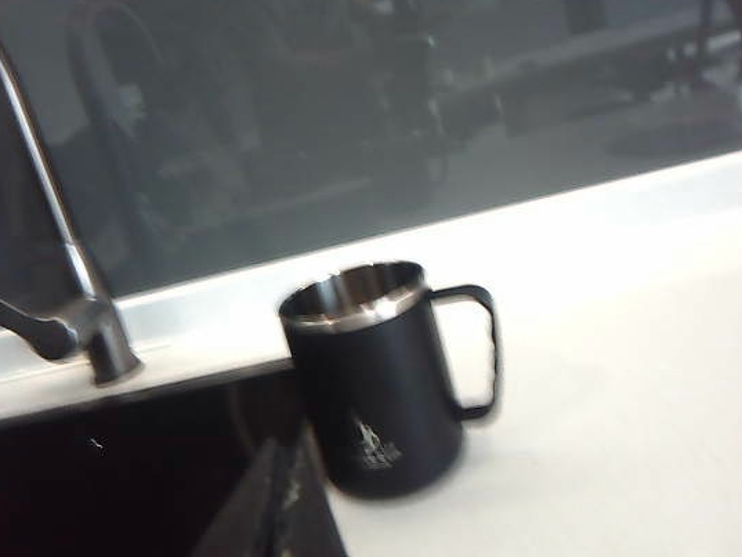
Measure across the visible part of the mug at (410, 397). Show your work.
True size ~ 12.1 cm
Endpoints: (373, 264), (433, 479)
Size in the image = sqrt((433 - 373)**2 + (479 - 264)**2) = 223 px
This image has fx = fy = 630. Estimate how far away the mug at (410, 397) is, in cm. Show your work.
Depth = focal length * true size / size in the image = 630 * 12.1 / 223 = 34.2 cm
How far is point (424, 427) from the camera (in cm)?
32.3
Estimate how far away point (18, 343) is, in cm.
69.1
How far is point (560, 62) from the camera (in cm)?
58.4
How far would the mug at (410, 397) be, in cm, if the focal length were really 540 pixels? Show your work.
Depth = focal length * true size / size in the image = 540 * 12.1 / 223 = 29.3 cm
